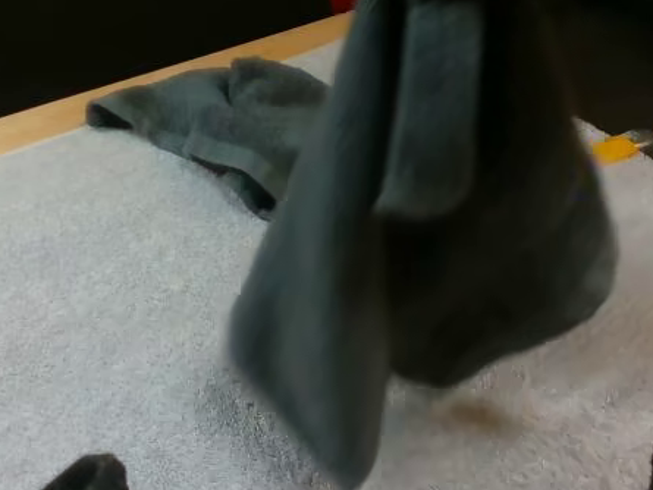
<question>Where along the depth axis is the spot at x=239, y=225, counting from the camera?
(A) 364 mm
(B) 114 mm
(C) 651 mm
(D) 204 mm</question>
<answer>(C) 651 mm</answer>
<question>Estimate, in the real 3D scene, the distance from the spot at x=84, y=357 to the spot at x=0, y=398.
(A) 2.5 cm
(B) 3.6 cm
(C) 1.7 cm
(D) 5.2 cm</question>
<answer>(D) 5.2 cm</answer>
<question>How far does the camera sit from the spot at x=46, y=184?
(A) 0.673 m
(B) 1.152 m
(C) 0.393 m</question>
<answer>(A) 0.673 m</answer>
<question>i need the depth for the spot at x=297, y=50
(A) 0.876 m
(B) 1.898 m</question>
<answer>(A) 0.876 m</answer>
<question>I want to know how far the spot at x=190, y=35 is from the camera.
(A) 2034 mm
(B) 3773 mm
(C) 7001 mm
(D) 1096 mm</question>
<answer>(D) 1096 mm</answer>
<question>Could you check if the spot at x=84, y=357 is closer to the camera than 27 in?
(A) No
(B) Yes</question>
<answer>(B) Yes</answer>
